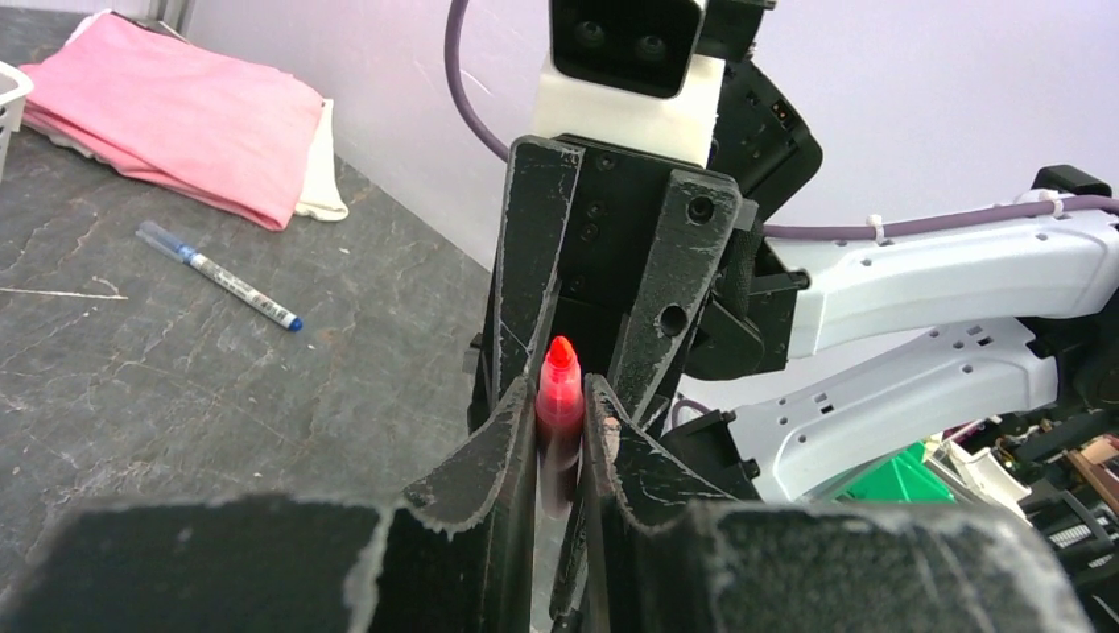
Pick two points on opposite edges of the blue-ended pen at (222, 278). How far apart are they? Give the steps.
Actual span ≈ 13.5 cm
Edge pixels: (140, 226), (300, 327)
Apparent span = √((300 − 140)² + (327 − 226)²) = 189 px
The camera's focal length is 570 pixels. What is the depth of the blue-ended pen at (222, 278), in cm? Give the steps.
Depth = focal length × actual span ÷ apparent span = 570 × 13.5 ÷ 189 = 40.7 cm
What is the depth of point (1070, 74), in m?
0.52
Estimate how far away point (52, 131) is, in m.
0.43
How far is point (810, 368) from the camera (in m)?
0.70
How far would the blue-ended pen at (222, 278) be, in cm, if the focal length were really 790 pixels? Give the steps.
Depth = focal length × actual span ÷ apparent span = 790 × 13.5 ÷ 189 = 56.4 cm
